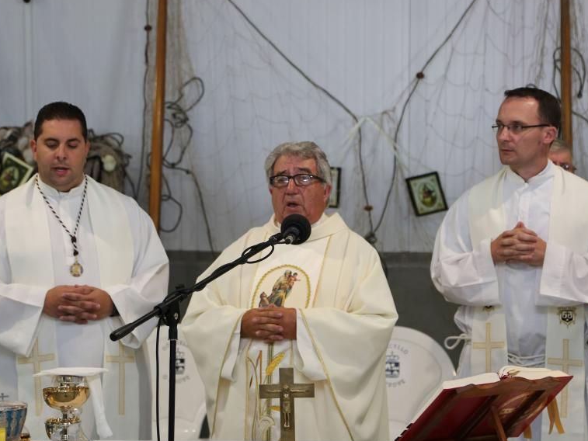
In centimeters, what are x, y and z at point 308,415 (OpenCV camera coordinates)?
(7, 90, 456)

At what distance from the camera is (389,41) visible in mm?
7469

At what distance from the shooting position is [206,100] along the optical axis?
753 cm

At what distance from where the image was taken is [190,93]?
24.6ft

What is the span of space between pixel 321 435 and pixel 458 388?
1561 millimetres

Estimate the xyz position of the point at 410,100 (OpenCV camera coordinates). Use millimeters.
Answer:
(871, -897, 7444)

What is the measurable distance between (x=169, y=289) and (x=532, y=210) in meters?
3.22

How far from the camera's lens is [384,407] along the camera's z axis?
467 centimetres

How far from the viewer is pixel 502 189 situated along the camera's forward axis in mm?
5238

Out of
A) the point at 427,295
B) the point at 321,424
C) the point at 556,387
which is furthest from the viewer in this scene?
the point at 427,295

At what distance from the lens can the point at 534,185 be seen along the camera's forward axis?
5.17 m

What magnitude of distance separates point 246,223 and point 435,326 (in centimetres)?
160

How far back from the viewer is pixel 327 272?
4.76 meters

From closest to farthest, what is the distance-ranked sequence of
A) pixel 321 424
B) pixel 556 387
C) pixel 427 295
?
pixel 556 387
pixel 321 424
pixel 427 295

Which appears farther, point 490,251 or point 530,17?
point 530,17

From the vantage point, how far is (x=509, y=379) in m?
3.20

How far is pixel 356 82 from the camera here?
24.5ft

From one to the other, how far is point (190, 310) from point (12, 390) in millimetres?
973

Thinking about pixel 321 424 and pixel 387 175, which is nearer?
pixel 321 424

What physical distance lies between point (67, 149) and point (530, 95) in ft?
7.66

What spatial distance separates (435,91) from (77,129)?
3354mm

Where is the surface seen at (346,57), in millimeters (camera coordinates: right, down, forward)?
(392, -1231, 7495)

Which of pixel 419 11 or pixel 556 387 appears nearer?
pixel 556 387
